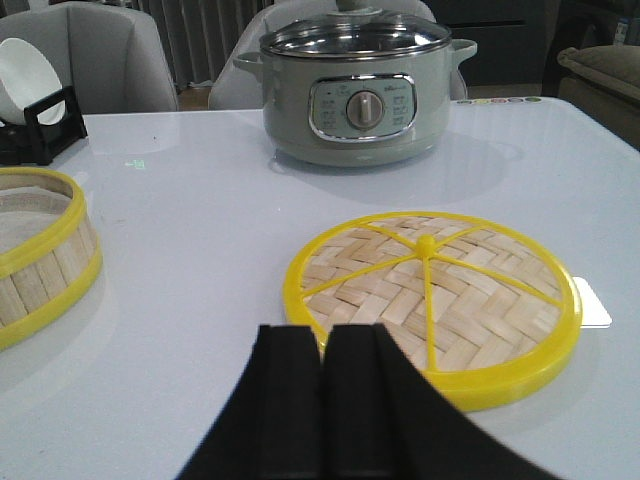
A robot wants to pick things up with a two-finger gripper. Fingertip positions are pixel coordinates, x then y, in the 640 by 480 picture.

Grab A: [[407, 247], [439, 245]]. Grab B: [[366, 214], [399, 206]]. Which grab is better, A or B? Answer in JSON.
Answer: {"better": "A", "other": "misses"}

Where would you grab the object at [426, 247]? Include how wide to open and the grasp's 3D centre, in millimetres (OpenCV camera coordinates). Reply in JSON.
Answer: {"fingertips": [[401, 243], [447, 256]], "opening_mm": 36, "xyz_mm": [82, 16, 374]}

